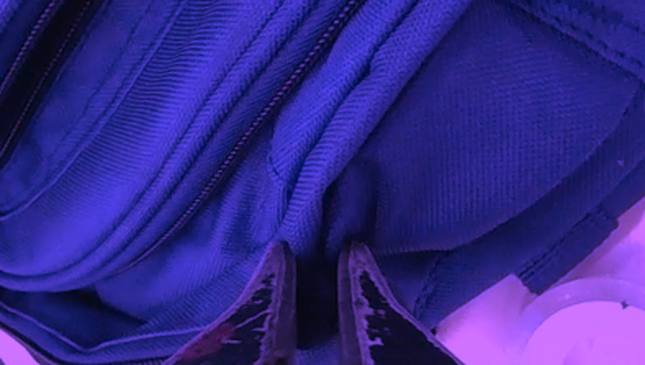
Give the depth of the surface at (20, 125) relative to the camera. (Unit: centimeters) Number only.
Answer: 16.6
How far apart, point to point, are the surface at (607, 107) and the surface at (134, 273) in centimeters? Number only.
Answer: 11.3
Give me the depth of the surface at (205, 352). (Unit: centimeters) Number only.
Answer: 9.1
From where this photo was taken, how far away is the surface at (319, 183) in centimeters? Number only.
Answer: 12.6
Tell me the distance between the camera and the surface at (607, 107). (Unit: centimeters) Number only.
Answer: 12.7
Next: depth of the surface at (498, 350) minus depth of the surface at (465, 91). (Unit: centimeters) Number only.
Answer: 5.0
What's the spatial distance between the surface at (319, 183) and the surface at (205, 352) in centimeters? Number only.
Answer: 4.4
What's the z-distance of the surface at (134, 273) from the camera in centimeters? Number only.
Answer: 17.2
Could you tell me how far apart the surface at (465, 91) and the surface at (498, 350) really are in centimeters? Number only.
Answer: 7.9
